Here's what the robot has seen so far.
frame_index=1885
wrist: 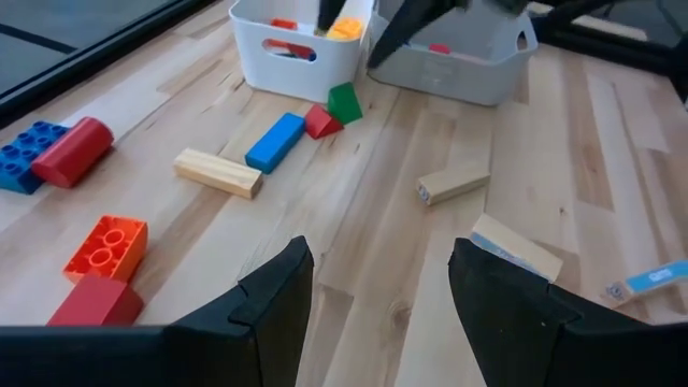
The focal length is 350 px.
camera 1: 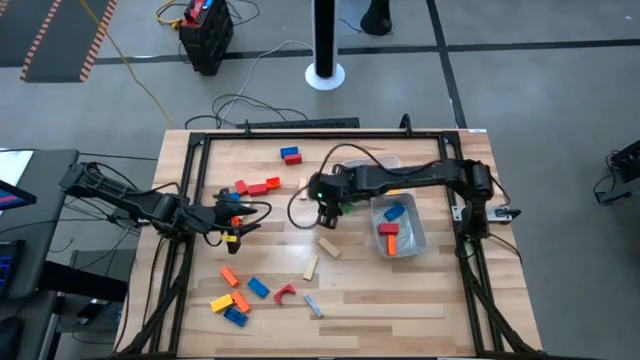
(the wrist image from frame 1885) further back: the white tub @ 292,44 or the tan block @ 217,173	the white tub
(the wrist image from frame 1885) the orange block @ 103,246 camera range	25 cm
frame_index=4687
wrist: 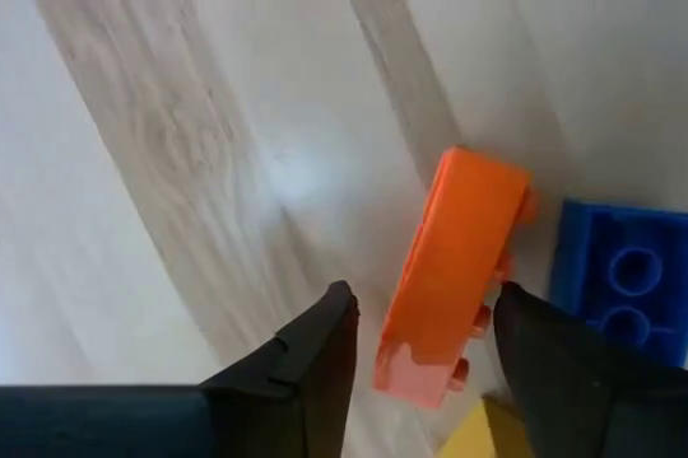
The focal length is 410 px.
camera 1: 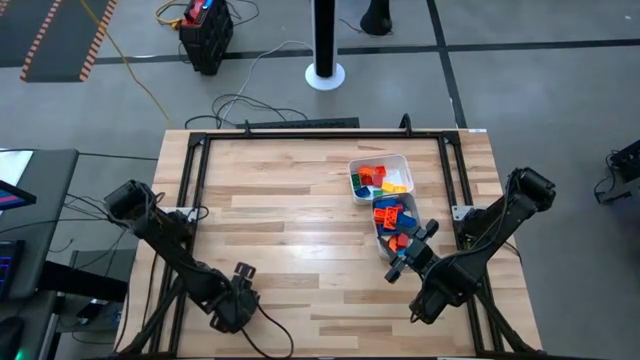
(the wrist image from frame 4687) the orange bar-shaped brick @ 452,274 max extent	7 cm
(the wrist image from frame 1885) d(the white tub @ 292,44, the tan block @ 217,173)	17 cm
